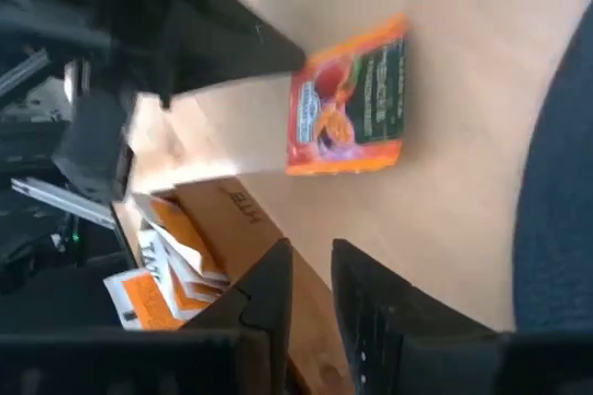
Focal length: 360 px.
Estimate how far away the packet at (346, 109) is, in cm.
17.6
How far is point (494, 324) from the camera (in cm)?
14.1
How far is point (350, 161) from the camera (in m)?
0.18
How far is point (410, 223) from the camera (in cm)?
16.4
